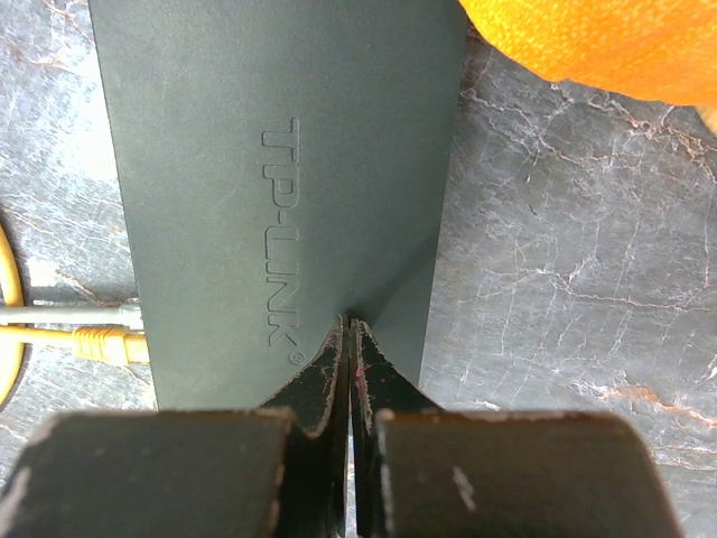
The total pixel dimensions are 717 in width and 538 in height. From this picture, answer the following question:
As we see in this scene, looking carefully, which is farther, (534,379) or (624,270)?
(534,379)

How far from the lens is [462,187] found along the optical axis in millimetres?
158

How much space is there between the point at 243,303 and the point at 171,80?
0.071 m

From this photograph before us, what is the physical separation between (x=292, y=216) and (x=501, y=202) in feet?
0.252

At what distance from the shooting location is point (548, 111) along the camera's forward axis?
0.147 meters

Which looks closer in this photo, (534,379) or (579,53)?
(579,53)

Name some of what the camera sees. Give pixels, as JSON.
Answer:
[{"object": "grey cable", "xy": [67, 316]}, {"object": "yellow patch cable", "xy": [106, 343]}]

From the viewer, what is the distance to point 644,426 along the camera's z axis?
0.670 feet

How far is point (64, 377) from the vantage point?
19.4 centimetres

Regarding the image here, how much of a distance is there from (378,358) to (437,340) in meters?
0.081

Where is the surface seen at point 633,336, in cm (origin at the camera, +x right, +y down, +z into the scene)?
(11.7, 2.8, 18.4)

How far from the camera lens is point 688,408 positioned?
0.200 m

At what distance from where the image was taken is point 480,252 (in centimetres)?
16.8

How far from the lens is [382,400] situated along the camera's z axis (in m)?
0.083

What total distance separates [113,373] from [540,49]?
0.661 ft

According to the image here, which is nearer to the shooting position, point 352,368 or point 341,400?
point 341,400

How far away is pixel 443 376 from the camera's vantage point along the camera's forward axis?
0.630 ft

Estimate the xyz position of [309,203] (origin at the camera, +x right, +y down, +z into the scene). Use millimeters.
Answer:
(-14, -20, 135)
